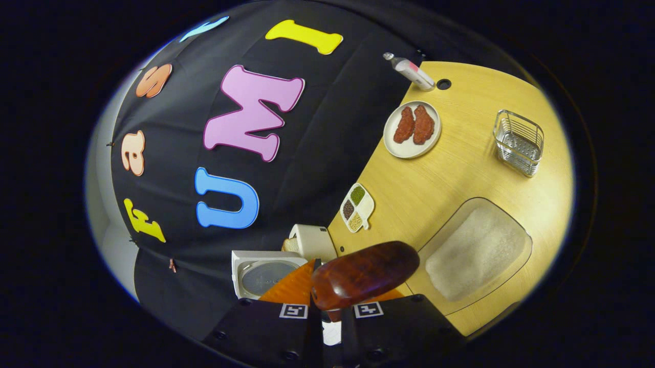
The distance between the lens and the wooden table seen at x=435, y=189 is 34.8 centimeters.
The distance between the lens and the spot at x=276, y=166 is 59.0 centimeters.
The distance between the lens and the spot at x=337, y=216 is 71.4 centimeters.
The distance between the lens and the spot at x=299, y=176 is 63.9 centimeters.
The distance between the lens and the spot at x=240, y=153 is 51.9 centimeters.
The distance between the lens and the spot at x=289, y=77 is 42.9 centimeters.
